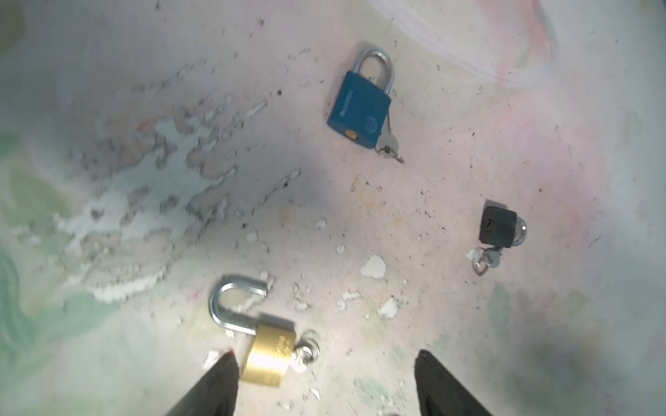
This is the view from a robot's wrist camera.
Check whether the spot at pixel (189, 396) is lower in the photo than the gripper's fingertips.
Yes.
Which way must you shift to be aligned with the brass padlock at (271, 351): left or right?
Left, no doubt.
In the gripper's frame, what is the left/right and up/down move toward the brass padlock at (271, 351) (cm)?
You'd move 3.3 cm to the left and 5.0 cm down.
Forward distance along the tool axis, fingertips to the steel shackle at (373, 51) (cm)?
It's 14.5 cm.
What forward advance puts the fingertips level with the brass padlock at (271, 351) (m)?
I'd say 0.043 m.
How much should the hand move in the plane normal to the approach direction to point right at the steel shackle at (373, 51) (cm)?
The in-plane displacement from the gripper axis to the steel shackle at (373, 51) amounts to 3.9 cm to the right and 11.9 cm up.
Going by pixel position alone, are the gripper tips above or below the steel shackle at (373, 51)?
The gripper tips appear below the steel shackle at (373, 51) in the frame.
